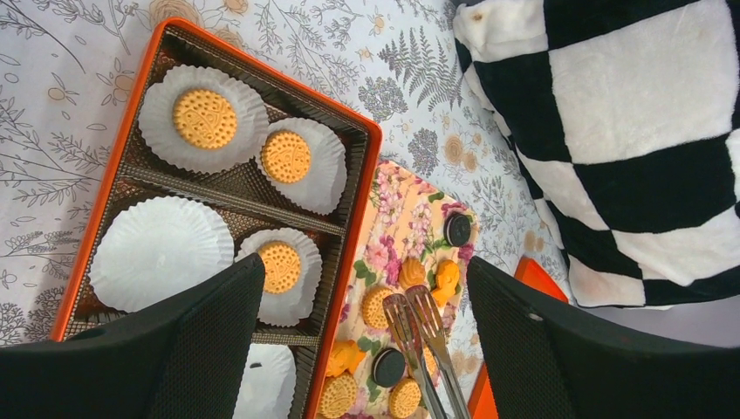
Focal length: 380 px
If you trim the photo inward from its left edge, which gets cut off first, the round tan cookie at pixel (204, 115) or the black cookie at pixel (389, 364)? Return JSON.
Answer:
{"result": "the round tan cookie"}
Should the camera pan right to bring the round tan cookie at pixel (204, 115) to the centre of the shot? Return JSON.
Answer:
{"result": "no"}
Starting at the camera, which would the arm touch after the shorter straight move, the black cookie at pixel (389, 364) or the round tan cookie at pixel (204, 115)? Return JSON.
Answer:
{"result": "the round tan cookie"}
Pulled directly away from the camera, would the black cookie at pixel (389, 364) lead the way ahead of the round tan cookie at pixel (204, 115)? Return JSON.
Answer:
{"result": "yes"}
